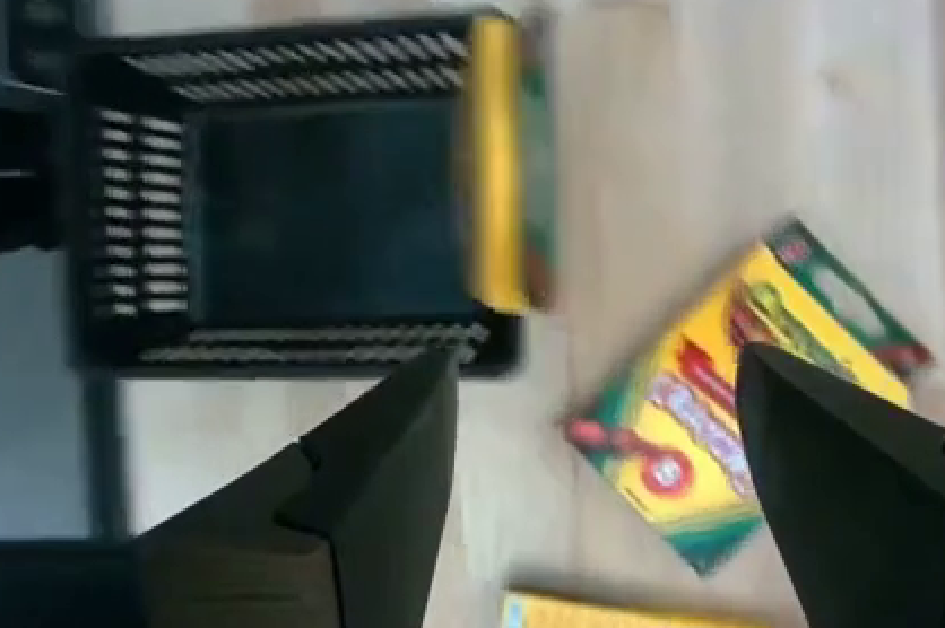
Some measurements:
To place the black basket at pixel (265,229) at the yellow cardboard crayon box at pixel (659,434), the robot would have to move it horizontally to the right in the image.
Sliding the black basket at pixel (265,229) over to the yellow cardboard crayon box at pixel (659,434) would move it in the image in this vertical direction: down.
